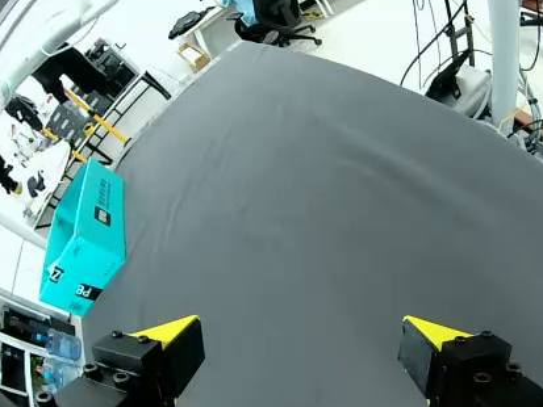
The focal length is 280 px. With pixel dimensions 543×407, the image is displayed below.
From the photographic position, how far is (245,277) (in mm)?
397

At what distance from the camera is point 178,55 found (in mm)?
2803

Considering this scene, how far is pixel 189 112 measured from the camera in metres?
0.851

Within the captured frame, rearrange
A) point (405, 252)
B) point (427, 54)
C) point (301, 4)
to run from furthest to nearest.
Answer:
point (301, 4) > point (427, 54) > point (405, 252)

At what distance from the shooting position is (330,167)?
1.366ft

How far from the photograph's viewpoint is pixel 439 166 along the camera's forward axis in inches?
12.52

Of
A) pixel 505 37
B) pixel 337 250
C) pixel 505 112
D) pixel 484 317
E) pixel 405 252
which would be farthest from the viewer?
pixel 505 112

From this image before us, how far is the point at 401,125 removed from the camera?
38.4cm

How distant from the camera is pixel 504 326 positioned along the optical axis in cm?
18.7

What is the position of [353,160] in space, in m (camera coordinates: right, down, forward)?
(0.121, -0.065, 0.400)

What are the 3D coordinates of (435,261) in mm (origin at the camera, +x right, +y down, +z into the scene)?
(182, 65, 266)

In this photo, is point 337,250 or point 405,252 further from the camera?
point 337,250

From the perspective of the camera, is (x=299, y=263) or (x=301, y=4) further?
(x=301, y=4)

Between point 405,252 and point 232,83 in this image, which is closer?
point 405,252

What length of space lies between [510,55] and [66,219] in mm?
1535

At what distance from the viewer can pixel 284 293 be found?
35.0 cm

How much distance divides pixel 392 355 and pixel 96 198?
30.72 inches

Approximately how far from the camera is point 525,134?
27.40 inches

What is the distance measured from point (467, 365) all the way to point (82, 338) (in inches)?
34.86

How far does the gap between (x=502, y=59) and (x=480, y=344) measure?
2.751 ft

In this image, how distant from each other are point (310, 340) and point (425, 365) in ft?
0.812

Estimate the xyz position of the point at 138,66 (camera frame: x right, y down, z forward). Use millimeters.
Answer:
(-1410, -1423, 2398)

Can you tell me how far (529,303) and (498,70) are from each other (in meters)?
0.719
